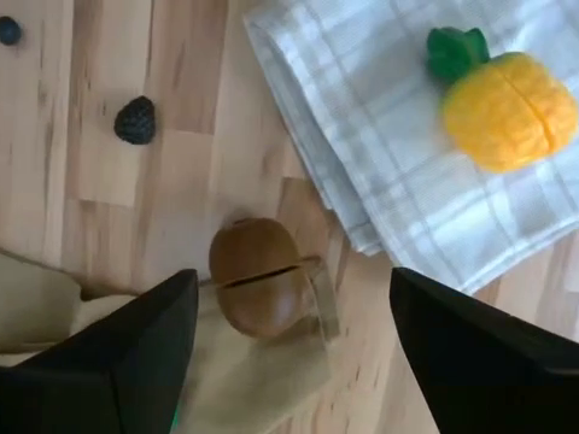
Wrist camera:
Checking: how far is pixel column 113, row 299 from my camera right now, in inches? 9.3 in
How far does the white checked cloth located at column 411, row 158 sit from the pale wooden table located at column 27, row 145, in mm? 226 mm
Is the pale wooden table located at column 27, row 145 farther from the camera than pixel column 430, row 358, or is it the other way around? The pale wooden table located at column 27, row 145
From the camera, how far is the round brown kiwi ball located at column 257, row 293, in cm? 20.2 cm
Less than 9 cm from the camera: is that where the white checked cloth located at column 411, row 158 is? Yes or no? No
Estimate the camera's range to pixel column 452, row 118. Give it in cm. 19.7 cm
